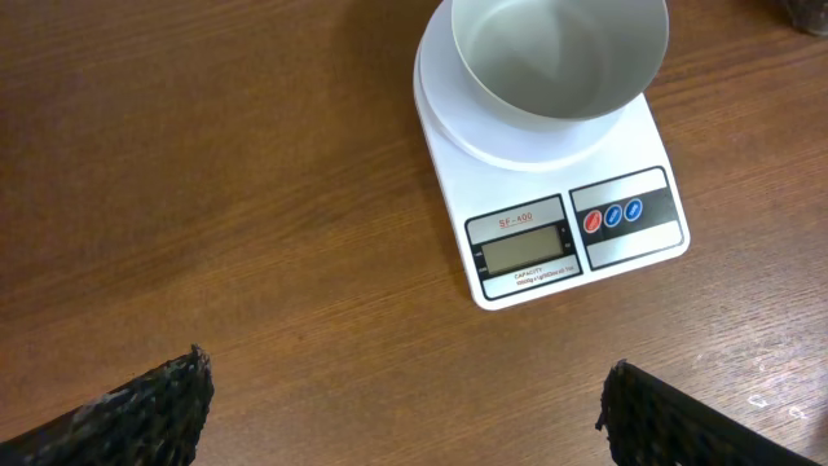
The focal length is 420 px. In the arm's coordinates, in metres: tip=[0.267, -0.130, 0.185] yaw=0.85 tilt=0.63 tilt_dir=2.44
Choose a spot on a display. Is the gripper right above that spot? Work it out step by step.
Display: at (531, 247)
Spot straight below the gripper: (414, 334)
Error right in the image ~ 0.076 m
Error up in the image ~ 0.057 m
Image right, in the arm's axes = (cos(yaw), sin(yaw)) = (cos(0.85), sin(0.85)) = (0.660, 0.751)
Image up, in the arm's axes = (-sin(yaw), cos(yaw)) = (-0.751, 0.660)
Move = error right * image right + error up * image up = 0.076 * (0.660, 0.751) + 0.057 * (-0.751, 0.660) = (0.007, 0.095) m
New position = tip + move = (0.267, -0.130) + (0.007, 0.095) = (0.274, -0.035) m
Distance to move = sqrt(0.007**2 + 0.095**2) = 0.095 m
Lined up (within 0.02 m)? 0.095 >= 0.02, so no
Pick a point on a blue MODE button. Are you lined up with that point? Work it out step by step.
Blue MODE button: at (634, 209)
Spot straight below the gripper: (414, 334)
Error right in the image ~ 0.146 m
Error up in the image ~ 0.085 m
Image right, in the arm's axes = (cos(yaw), sin(yaw)) = (cos(0.85), sin(0.85)) = (0.660, 0.751)
Image up, in the arm's axes = (-sin(yaw), cos(yaw)) = (-0.751, 0.660)
Move = error right * image right + error up * image up = 0.146 * (0.660, 0.751) + 0.085 * (-0.751, 0.660) = (0.033, 0.166) m
New position = tip + move = (0.267, -0.130) + (0.033, 0.166) = (0.300, 0.036) m
Distance to move = sqrt(0.033**2 + 0.166**2) = 0.169 m
Lined up (within 0.02 m)? 0.169 >= 0.02, so no
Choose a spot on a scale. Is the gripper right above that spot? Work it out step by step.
Scale: at (559, 187)
Spot straight below the gripper: (414, 334)
Error right in the image ~ 0.095 m
Error up in the image ~ 0.098 m
Image right, in the arm's axes = (cos(yaw), sin(yaw)) = (cos(0.85), sin(0.85)) = (0.660, 0.751)
Image up, in the arm's axes = (-sin(yaw), cos(yaw)) = (-0.751, 0.660)
Move = error right * image right + error up * image up = 0.095 * (0.660, 0.751) + 0.098 * (-0.751, 0.660) = (-0.011, 0.136) m
New position = tip + move = (0.267, -0.130) + (-0.011, 0.136) = (0.256, 0.006) m
Distance to move = sqrt((-0.011)**2 + 0.136**2) = 0.136 m
Lined up (within 0.02 m)? 0.136 >= 0.02, so no
